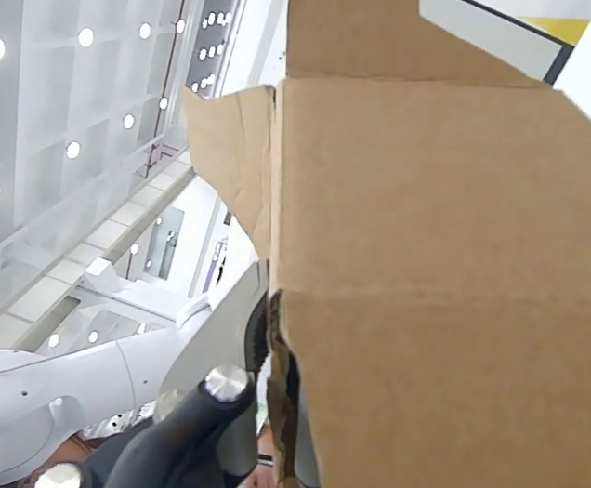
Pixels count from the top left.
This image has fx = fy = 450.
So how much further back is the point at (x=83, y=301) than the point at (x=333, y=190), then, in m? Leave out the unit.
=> 5.53
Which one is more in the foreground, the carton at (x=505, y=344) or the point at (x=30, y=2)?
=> carton at (x=505, y=344)
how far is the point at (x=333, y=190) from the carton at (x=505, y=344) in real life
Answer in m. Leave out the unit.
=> 0.04
